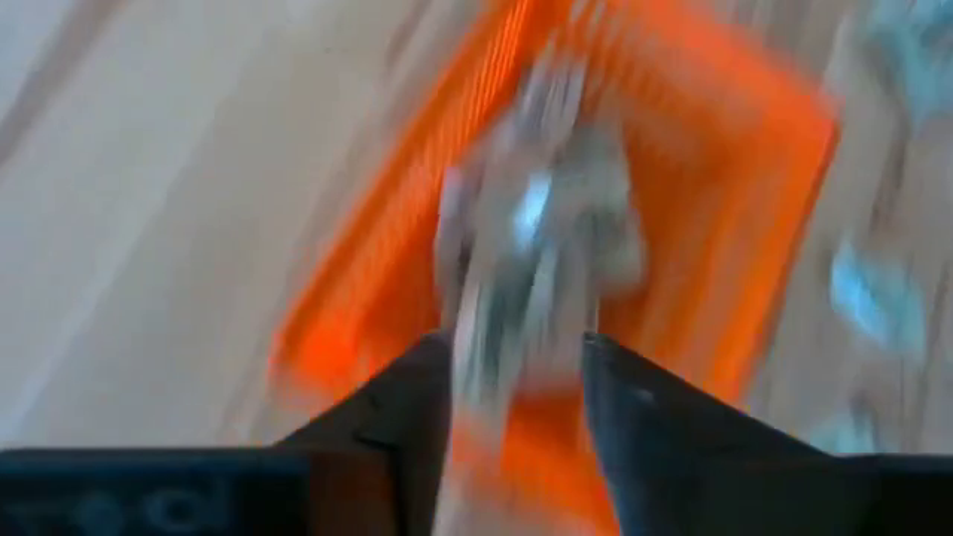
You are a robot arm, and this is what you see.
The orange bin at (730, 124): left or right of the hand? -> right
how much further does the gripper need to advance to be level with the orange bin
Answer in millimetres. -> ~86 millimetres
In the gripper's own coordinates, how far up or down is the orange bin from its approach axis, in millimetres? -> up by 47 millimetres
